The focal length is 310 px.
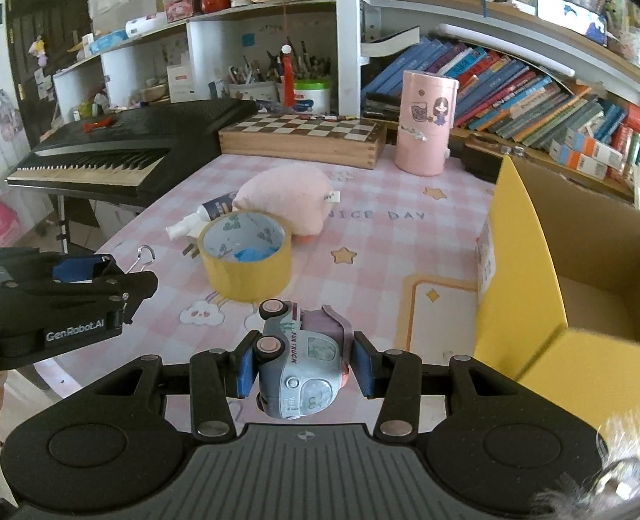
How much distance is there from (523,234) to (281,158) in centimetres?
42.5

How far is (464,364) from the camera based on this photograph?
0.082m

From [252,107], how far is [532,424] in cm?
72.6

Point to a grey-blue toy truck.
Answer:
(303, 362)

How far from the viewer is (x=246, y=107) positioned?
62.3cm

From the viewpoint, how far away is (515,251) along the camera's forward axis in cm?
18.5

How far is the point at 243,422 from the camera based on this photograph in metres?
0.179

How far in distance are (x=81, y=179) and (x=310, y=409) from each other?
672mm

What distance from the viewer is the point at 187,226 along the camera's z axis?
1.055 ft

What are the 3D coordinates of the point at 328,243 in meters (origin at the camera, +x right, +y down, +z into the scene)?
(0.009, -0.018, 0.331)

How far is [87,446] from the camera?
39 millimetres

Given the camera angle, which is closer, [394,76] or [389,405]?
[389,405]

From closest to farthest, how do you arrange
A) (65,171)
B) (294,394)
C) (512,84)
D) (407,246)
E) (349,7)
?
1. (294,394)
2. (407,246)
3. (349,7)
4. (512,84)
5. (65,171)

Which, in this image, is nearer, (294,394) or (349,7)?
(294,394)

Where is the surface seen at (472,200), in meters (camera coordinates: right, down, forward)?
(0.225, -0.088, 0.414)

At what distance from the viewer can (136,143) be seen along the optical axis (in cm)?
55.9

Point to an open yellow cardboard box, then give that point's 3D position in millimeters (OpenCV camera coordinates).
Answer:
[565,279], at (292, 22, 284)

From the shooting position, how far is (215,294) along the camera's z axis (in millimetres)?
274

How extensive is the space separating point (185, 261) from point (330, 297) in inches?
6.24
